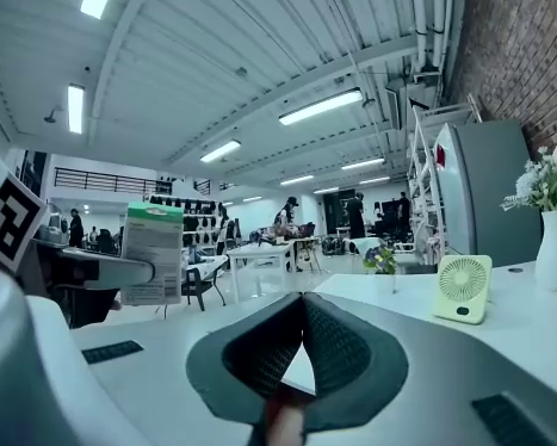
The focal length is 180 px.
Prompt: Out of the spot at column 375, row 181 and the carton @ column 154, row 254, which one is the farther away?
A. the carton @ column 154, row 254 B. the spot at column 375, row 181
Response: B. the spot at column 375, row 181

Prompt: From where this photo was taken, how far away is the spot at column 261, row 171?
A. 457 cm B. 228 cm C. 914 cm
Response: A. 457 cm

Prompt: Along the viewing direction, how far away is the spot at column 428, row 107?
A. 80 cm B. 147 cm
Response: B. 147 cm

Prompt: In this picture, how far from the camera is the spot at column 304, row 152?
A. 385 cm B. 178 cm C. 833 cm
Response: A. 385 cm

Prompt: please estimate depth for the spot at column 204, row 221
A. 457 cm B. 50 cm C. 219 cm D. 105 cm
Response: A. 457 cm

